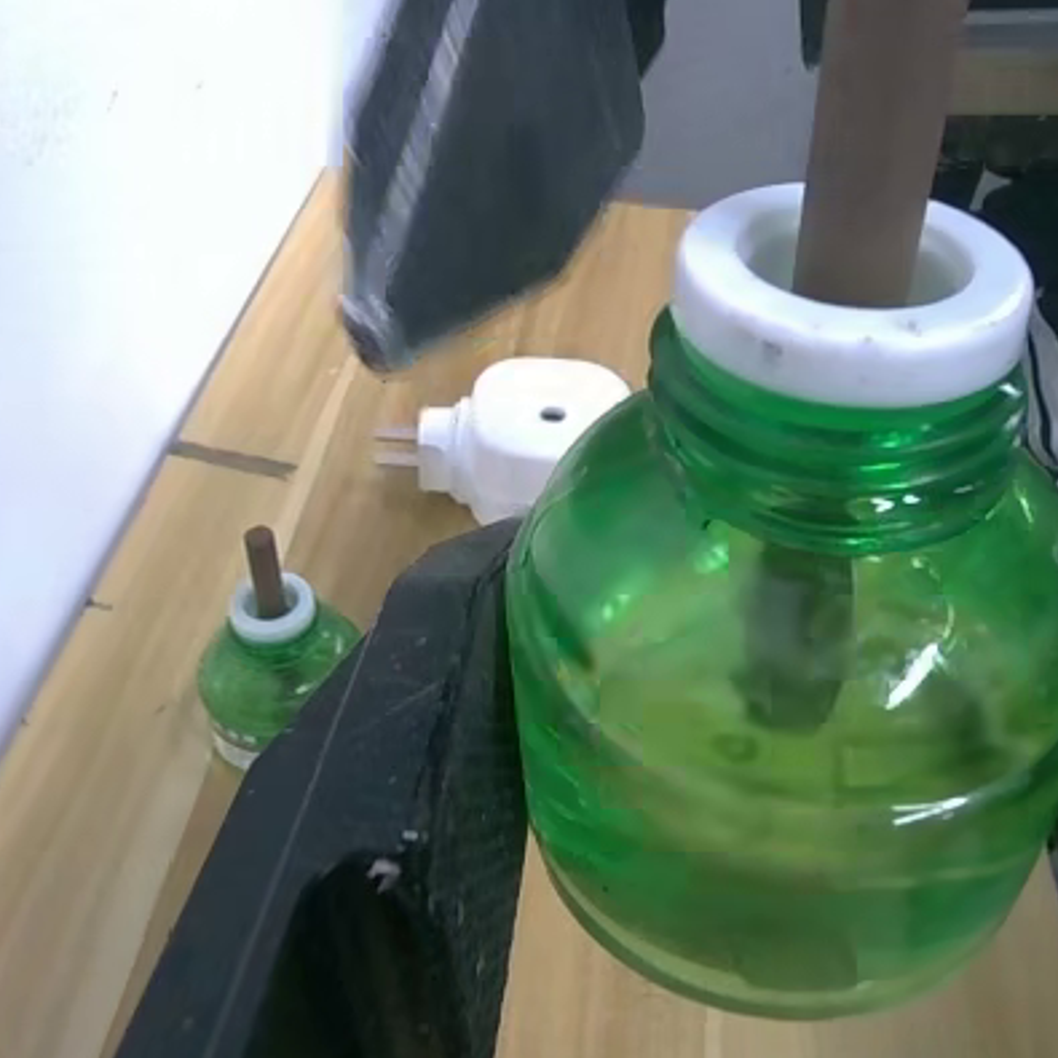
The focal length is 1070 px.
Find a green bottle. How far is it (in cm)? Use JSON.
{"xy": [807, 628], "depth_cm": 6.6}
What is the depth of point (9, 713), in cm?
29.7
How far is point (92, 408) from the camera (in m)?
0.33
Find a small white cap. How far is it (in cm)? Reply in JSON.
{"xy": [944, 346], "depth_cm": 5.9}
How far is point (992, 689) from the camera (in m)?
0.07
